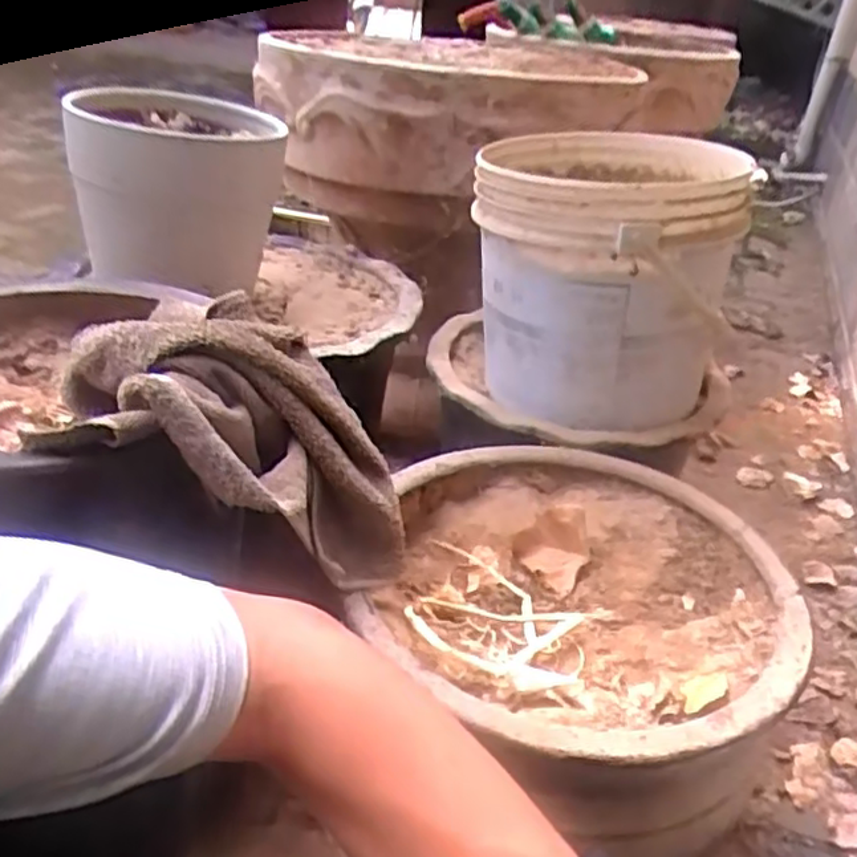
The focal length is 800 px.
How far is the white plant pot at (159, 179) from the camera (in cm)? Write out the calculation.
Edges: (67, 165), (284, 165)
Physical size ≈ 20.8 cm
Size in the image = 284 - 67 = 217 px
Depth = focal length × physical size / size in the image = 800 × 20.8 / 217 = 76.7 cm
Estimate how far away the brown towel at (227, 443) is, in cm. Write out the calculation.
Edges: (61, 371), (402, 519)
Physical size ≈ 24.2 cm
Size in the image = √((402 - 61)² + (519 - 371)²) = 372 px
Depth = focal length × physical size / size in the image = 800 × 24.2 / 372 = 52.0 cm
